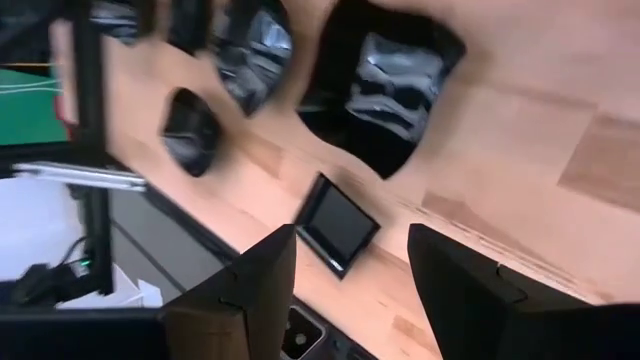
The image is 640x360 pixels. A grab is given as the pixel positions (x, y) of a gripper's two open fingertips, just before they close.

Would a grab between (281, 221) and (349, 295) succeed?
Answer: No

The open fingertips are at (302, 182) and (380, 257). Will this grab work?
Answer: Yes

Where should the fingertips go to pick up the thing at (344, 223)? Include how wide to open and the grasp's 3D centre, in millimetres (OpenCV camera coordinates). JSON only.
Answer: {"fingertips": [[298, 190], [374, 263]], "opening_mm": 86, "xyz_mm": [6, 36, 258]}

